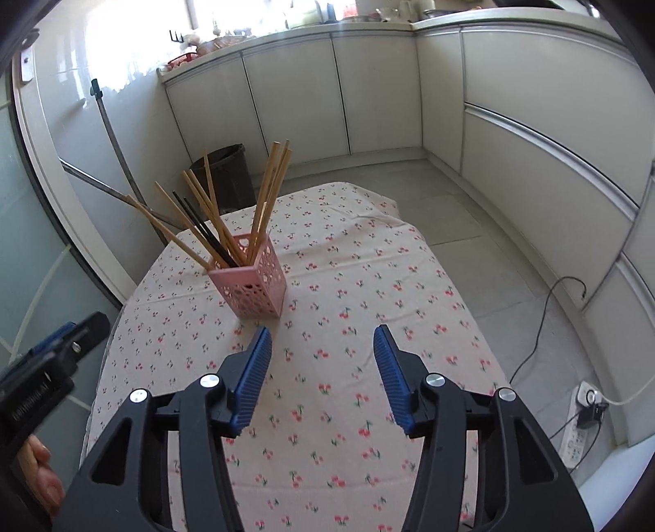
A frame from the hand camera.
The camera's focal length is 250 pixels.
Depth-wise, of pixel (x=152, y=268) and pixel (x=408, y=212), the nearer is pixel (x=152, y=268).
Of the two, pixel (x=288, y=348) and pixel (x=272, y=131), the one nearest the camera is pixel (x=288, y=348).
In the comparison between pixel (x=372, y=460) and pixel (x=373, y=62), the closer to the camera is pixel (x=372, y=460).
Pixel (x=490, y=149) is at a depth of sixty-five centimetres.
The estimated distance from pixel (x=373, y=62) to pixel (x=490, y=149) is sixty-seven centimetres.
